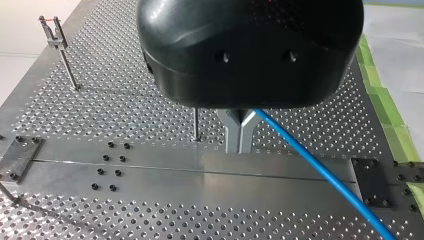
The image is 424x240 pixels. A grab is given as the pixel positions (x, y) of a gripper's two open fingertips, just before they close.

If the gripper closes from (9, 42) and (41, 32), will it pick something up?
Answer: No

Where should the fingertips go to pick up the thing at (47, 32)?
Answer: [[37, 33], [65, 24]]

